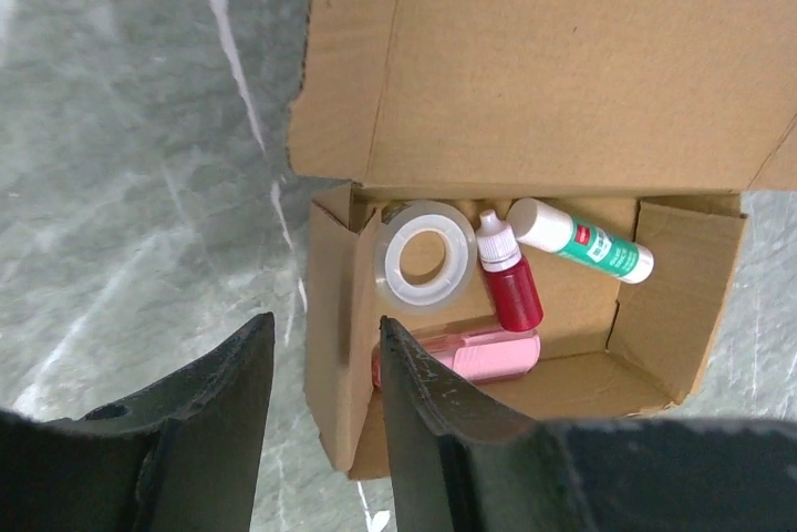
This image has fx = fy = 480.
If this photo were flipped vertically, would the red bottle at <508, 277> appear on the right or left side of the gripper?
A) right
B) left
A) right
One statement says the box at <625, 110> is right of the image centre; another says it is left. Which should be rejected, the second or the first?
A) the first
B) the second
B) the second
